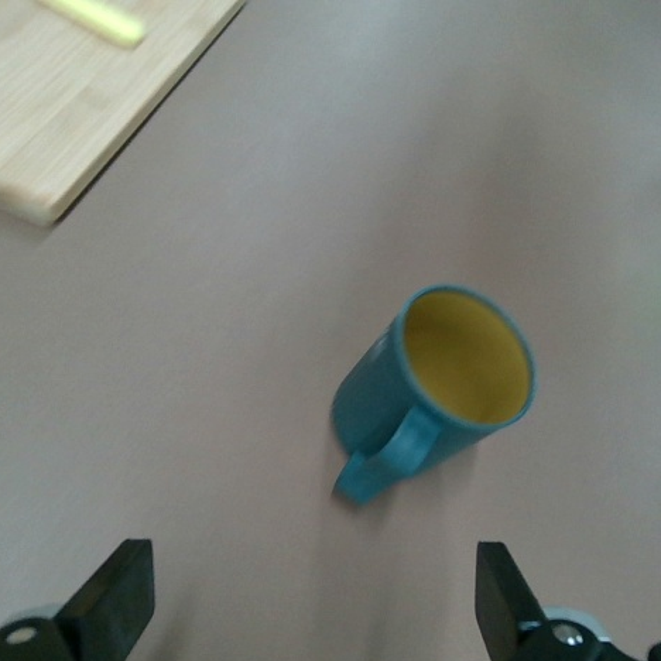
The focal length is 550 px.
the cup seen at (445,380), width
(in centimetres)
The cup seen at (445,380): about 6.7 centimetres.
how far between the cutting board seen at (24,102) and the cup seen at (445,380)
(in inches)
Roughly 11.8 inches in a straight line.
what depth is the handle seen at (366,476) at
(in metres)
The handle seen at (366,476) sits about 0.271 metres away.
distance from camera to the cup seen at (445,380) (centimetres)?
The camera is 32.3 centimetres from the cup seen at (445,380).
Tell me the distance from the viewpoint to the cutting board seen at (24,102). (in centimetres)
The camera is 32.4 centimetres from the cutting board seen at (24,102).
